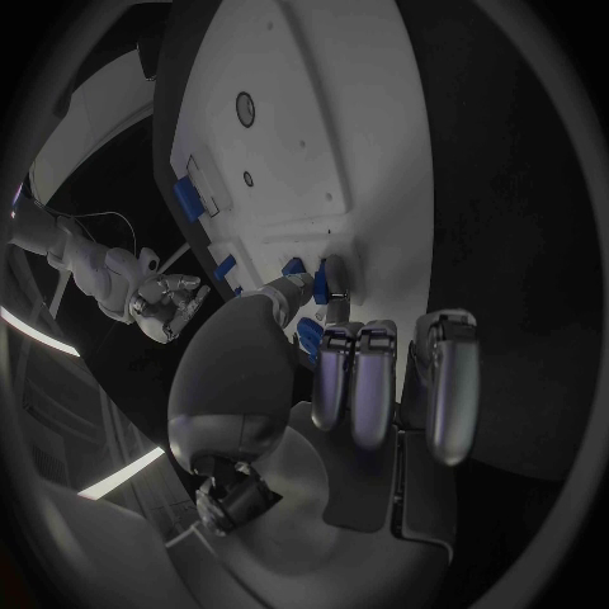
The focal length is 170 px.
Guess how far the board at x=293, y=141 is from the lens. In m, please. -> Around 0.088 m
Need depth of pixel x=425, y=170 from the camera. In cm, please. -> Around 6.3 cm
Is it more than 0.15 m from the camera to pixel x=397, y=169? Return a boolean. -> False
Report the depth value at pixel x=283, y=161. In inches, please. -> Around 4.0 in
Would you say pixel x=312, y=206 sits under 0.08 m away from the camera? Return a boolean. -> False
